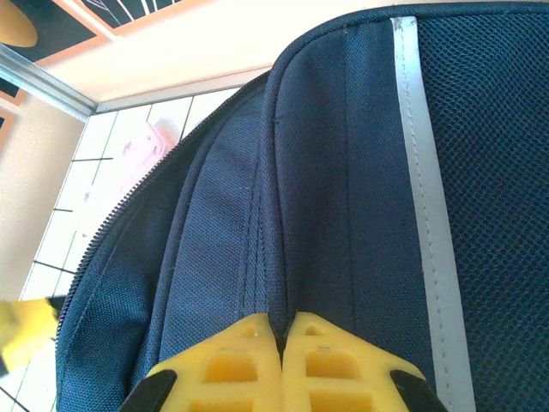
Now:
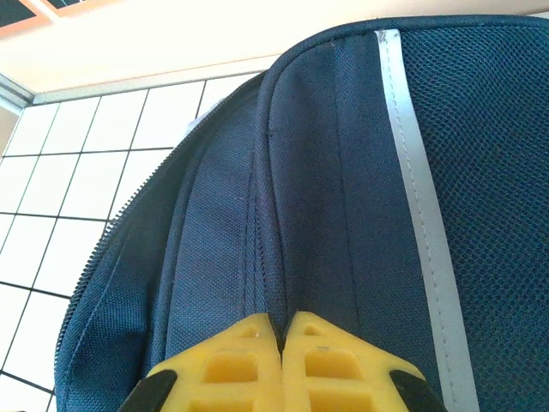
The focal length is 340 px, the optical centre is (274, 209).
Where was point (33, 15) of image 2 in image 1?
[95, 35]
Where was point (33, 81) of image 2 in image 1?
[97, 91]
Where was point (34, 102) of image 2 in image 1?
[97, 110]
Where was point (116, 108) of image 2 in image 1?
[165, 115]
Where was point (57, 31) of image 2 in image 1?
[114, 47]
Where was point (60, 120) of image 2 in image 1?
[118, 127]
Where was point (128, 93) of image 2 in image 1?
[175, 101]
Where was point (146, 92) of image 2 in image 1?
[191, 99]
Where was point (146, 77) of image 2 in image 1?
[191, 85]
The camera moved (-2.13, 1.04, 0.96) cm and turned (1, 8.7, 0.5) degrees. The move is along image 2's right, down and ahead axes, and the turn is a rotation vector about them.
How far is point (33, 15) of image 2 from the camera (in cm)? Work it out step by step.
Same point in image 1: (95, 35)
Lens distortion: small
Corrected for the turn = (95, 35) rotated by (-1, -8.7, -0.5) degrees = (23, 27)
Shift in y = 27 - 15 = 12 px
Pixels from centre = 27 - 209 = -182 px
Depth = (focal length · move down - pixels from centre · move ahead) / shift = (340 · 1.04 - (-182) · 0.96) / 12 = (353.6 - (-174.72)) / 12 = 528.32 / 12 = 44.0 cm
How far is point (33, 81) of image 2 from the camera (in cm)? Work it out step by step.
Same point in image 1: (97, 91)
Lens distortion: small
Corrected for the turn = (97, 91) rotated by (-1, -8.7, -0.5) degrees = (25, 88)
Shift in x = 25 - 33 = -8 px, too small to triangulate
Estimated depth ≈ 57.9 cm
